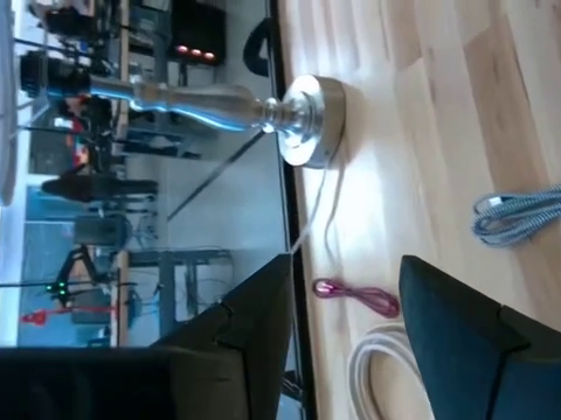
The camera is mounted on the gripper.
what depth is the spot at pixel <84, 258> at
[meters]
3.74m.
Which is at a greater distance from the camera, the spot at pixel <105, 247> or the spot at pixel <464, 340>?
The spot at pixel <105, 247>.
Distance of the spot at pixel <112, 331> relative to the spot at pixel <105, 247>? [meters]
1.34m.
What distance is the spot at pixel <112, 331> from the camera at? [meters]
3.14m.
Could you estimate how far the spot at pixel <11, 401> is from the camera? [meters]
0.04m.
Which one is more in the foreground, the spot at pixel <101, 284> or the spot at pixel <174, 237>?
The spot at pixel <101, 284>.
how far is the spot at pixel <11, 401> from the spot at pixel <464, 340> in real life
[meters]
0.07m.
